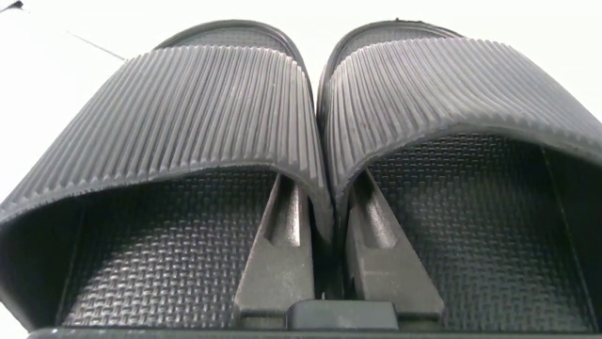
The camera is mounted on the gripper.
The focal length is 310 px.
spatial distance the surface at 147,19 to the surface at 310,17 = 201 mm
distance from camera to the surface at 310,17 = 352 mm
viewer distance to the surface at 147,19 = 373 mm
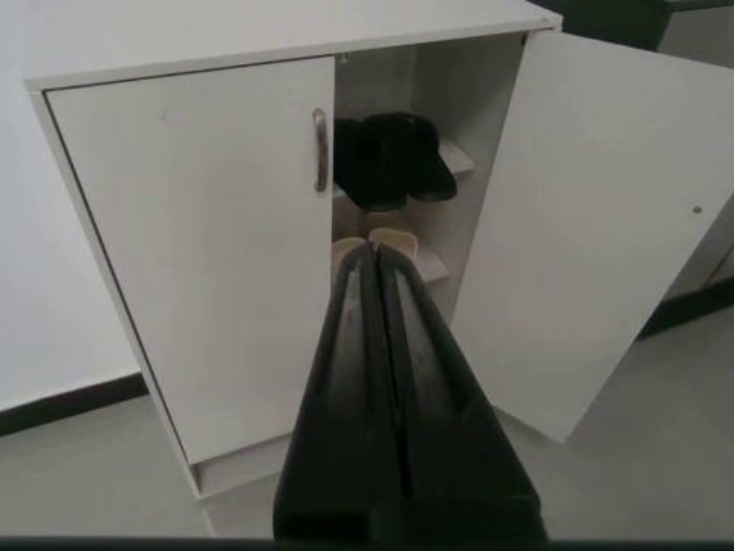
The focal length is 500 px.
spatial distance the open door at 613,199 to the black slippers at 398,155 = 236 mm
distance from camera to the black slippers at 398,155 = 604 mm
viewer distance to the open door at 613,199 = 538 mm
